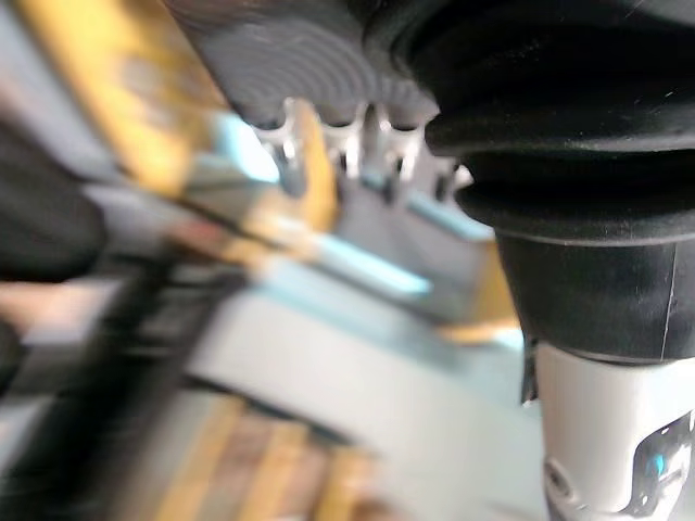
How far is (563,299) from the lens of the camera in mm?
70

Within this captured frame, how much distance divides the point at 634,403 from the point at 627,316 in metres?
0.031

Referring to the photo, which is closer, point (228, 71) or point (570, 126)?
point (570, 126)

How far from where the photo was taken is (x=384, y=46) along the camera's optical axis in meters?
0.057

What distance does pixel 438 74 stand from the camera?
0.055 meters

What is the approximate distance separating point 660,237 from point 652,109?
1.9cm

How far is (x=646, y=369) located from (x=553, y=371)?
1.9cm

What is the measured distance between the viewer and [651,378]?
0.076m

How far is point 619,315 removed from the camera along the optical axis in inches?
2.57

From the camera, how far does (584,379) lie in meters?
0.082

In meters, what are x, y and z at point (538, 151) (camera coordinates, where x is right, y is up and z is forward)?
(0.028, 0.018, 0.051)

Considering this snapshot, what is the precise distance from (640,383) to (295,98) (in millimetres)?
109

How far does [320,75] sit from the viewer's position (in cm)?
7.2

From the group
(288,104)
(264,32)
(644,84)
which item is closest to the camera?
(644,84)

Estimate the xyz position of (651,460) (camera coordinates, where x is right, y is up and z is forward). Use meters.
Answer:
(0.078, -0.051, 0.087)

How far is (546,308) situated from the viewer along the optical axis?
7.4 centimetres

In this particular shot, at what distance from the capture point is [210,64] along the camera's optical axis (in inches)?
2.92

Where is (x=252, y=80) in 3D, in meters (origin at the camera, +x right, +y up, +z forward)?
(-0.025, 0.045, 0.078)

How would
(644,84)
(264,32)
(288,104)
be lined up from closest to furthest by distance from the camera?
(644,84) < (264,32) < (288,104)

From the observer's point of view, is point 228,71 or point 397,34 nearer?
point 397,34

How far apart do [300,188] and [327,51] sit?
0.249 feet
